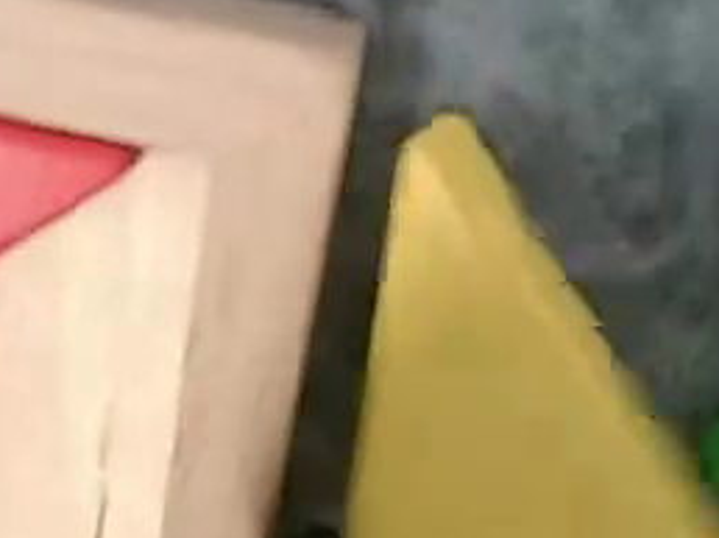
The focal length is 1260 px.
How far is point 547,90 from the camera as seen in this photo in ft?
0.31

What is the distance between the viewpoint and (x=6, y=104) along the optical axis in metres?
0.09

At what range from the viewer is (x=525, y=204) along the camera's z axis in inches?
3.92

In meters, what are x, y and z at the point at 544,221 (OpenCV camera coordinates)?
(0.015, -0.004, 0.100)

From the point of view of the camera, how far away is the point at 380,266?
0.10 m

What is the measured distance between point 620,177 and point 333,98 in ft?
0.08

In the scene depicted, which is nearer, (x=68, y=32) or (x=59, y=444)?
(x=68, y=32)

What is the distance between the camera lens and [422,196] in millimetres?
90

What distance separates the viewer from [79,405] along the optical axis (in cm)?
11.0

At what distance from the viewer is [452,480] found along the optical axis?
0.10 meters

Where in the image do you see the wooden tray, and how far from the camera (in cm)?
(263, 235), 9.5 cm

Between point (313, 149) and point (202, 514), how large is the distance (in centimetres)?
3.8

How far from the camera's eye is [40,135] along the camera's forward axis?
0.09 m

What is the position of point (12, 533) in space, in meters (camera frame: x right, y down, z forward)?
(-0.033, 0.025, 0.119)

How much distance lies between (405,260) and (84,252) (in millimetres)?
27
